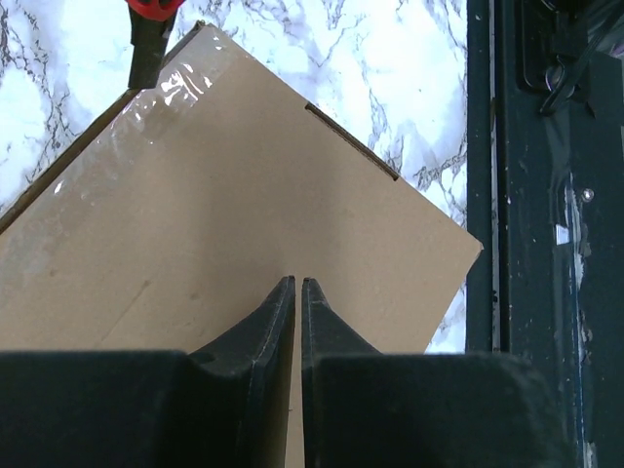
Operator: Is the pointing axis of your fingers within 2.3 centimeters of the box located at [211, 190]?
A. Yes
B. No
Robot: B. No
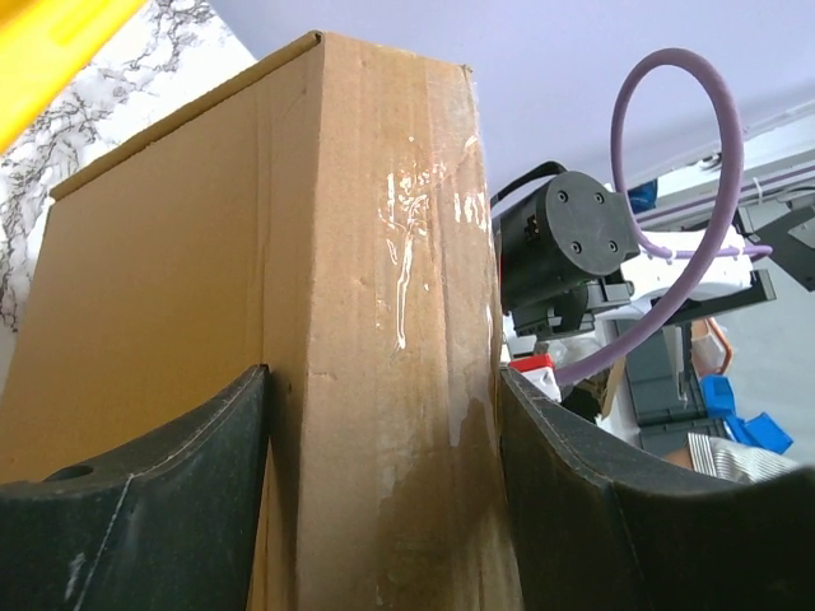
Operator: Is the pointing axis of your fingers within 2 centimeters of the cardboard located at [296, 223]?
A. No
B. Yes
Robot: A. No
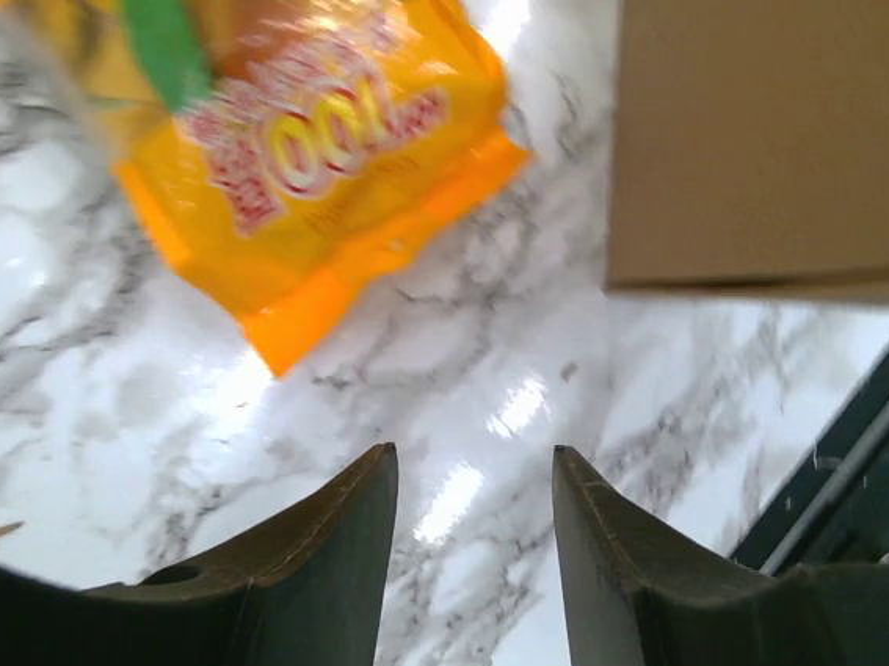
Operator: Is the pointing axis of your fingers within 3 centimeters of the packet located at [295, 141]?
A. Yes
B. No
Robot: B. No
